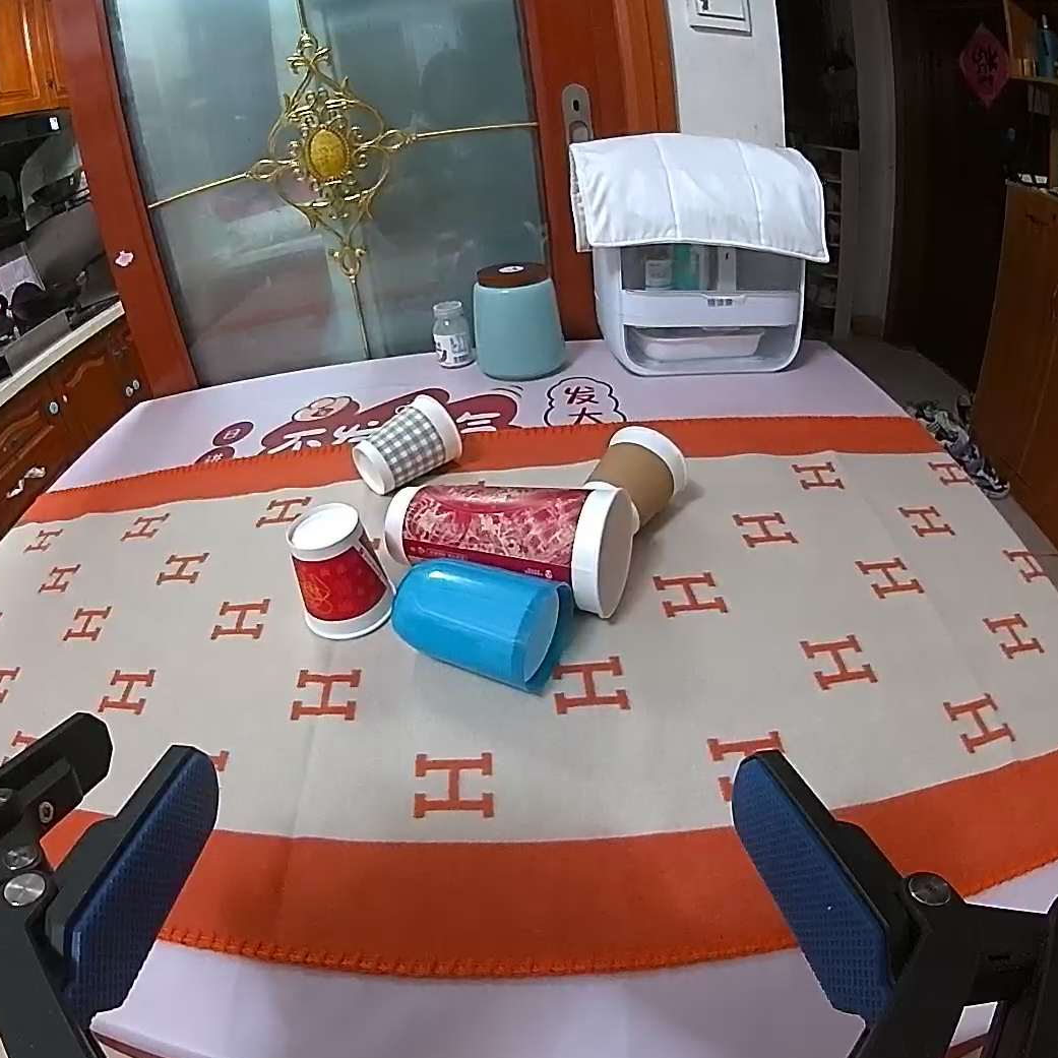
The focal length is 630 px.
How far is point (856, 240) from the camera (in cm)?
239.4
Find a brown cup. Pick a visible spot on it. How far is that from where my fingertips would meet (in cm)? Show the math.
Where the fingertips would meet: pixel (479, 755), depth ≈ 12.9 cm
Brown cup: pixel (641, 461), depth ≈ 47.5 cm
Ahead = object depth − fingertip depth = 47.5 − 12.9 = 34.6 cm
Right of the fingertips ≈ 13.1 cm
Down from the fingertips ≈ -13.2 cm
Total distance = √(ahead² + right² + down²) = √(34.6² + 13.1² + (-13.2)²) = 39.3 cm
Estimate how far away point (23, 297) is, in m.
1.759
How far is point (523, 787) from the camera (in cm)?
34.2
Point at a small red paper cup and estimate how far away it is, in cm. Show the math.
Pixel: (348, 595)
Edges: (325, 503), (356, 637)
Apparent span = √((356 − 325)² + (637 − 503)²) = 138 px
True span ≈ 9.9 cm
Depth = focal length × true span / apparent span = 630 × 9.9 / 138 = 45.2 cm
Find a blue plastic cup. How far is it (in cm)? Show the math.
Pixel: (489, 622)
Edges: (468, 670), (493, 568)
Apparent span = √((493 − 468)² + (670 − 568)²) = 105 px
True span ≈ 6.5 cm
Depth = focal length × true span / apparent span = 630 × 6.5 / 105 = 39.0 cm
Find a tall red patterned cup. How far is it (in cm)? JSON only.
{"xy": [568, 535], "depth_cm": 39.0}
